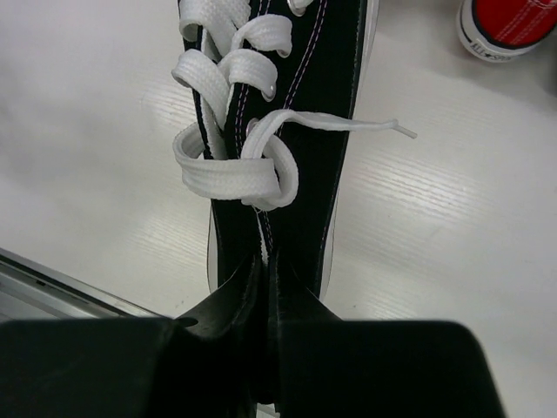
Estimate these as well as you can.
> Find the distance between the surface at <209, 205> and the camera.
12.7 in
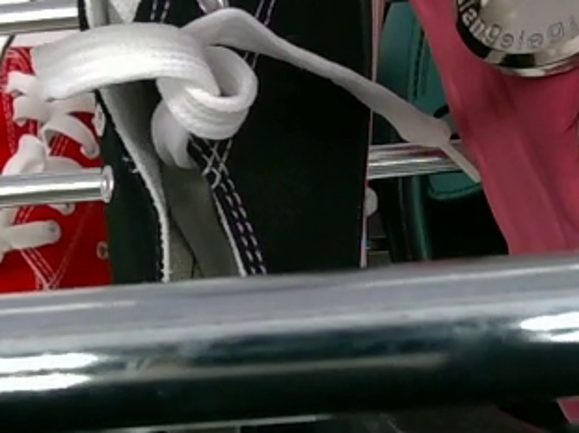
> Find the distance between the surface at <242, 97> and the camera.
5.2 in
